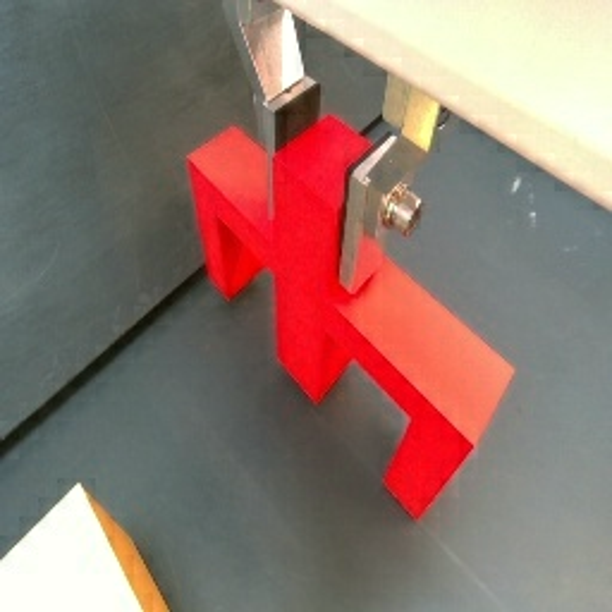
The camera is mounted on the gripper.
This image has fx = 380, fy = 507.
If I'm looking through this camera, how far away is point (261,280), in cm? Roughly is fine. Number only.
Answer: 25
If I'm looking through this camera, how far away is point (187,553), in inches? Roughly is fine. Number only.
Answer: 7
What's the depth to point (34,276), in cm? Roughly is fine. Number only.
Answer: 19
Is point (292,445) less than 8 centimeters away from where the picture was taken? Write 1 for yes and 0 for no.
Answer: 0
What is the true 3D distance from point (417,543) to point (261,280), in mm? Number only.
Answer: 145
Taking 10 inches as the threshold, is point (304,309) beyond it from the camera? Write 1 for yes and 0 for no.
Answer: 0
